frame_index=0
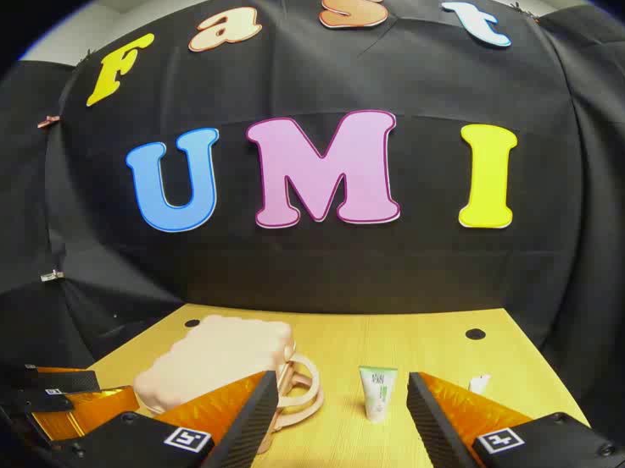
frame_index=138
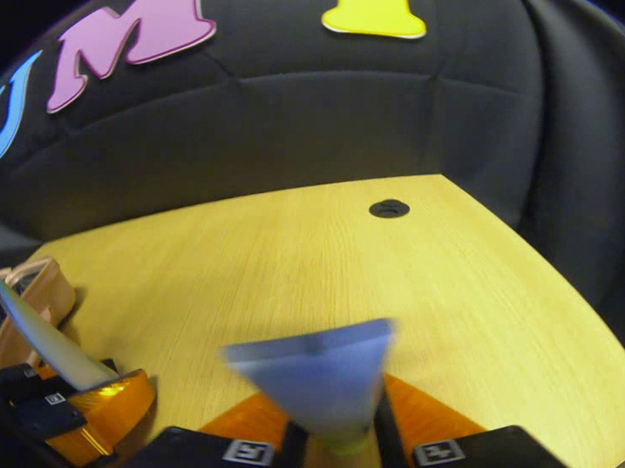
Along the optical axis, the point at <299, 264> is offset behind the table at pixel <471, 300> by 3.5 inches.
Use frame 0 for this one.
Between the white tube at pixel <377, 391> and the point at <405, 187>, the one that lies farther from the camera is the point at <405, 187>.
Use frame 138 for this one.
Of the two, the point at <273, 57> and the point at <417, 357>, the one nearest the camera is the point at <417, 357>.
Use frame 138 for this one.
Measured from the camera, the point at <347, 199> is 16.1 inches away.
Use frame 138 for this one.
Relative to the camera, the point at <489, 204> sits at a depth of 19.3 inches.
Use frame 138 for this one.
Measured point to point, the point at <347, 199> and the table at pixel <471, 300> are 10.3 inches apart.
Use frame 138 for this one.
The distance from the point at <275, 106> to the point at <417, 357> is 16.0 inches.
